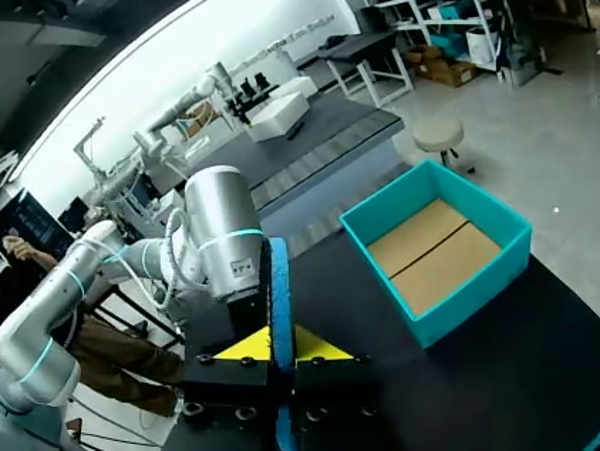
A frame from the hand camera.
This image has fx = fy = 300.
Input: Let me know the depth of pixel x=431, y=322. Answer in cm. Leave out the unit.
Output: 48.4
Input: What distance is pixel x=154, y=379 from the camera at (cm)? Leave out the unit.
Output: 154.9
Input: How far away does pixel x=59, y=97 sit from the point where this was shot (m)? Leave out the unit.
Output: 3.330
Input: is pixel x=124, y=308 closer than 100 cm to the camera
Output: No
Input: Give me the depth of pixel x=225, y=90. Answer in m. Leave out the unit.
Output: 1.438
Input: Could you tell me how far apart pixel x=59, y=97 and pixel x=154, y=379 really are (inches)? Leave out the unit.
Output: 181.8
